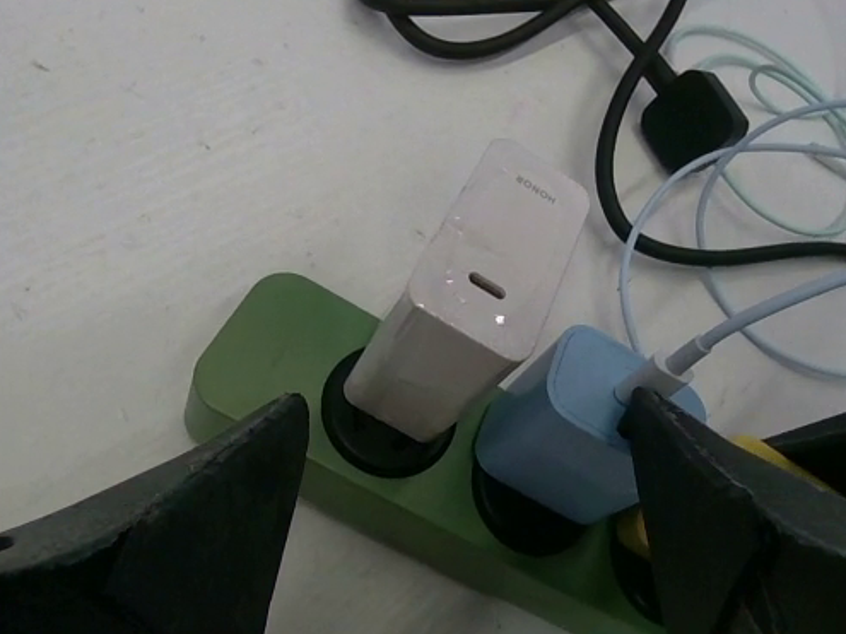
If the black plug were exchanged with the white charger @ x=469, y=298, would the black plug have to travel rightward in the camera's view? no
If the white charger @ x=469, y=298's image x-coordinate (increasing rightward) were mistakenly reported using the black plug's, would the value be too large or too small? too large
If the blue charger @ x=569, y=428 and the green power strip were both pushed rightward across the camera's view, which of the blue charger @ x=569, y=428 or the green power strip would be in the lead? the blue charger
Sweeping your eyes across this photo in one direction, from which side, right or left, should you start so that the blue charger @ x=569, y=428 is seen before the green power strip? right
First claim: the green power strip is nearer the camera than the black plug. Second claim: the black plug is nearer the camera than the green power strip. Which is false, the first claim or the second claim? the second claim
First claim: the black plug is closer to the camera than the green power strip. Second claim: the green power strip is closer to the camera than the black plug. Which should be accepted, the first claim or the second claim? the second claim
